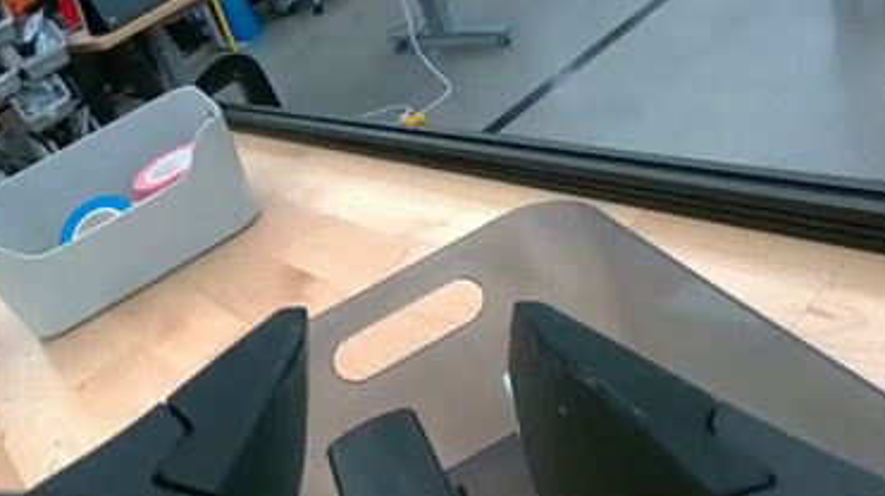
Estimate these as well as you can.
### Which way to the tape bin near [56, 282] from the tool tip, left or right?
Left.

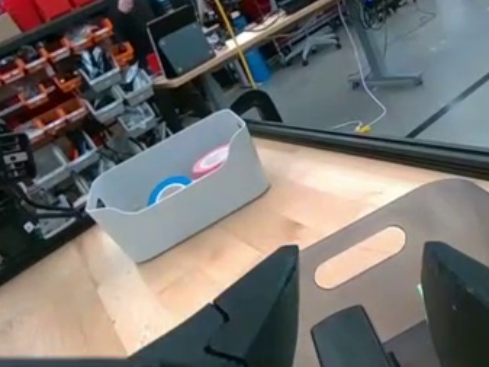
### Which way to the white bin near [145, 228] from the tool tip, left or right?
Left.

